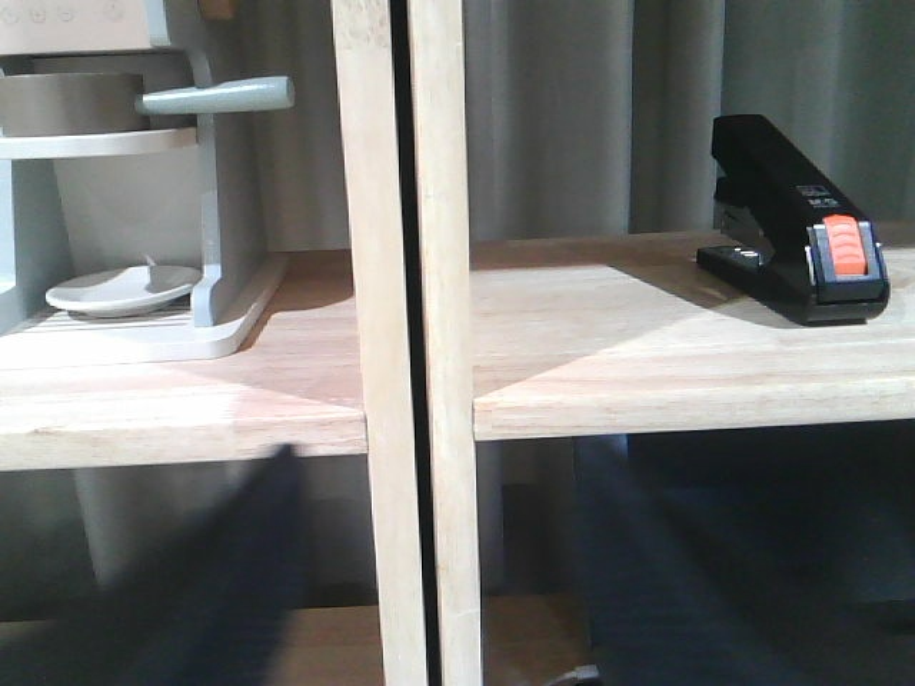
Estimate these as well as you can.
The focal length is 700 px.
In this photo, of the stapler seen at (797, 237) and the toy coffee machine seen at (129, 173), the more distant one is the toy coffee machine.
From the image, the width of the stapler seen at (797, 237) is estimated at 7.0 centimeters.
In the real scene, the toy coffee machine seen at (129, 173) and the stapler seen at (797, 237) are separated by 37.0 centimeters, point to point.
